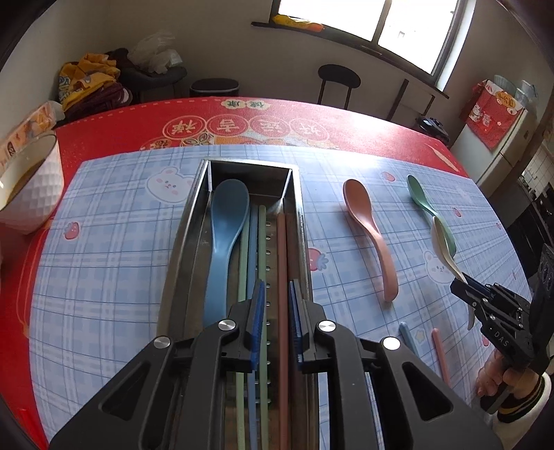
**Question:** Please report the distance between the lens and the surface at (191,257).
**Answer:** 16 cm

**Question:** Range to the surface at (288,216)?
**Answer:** 20 cm

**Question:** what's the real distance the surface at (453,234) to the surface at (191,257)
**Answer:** 38 cm

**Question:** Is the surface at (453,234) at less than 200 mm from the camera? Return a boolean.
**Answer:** false

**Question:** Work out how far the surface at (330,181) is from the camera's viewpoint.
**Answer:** 27 cm

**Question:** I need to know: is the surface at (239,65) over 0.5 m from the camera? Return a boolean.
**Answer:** true

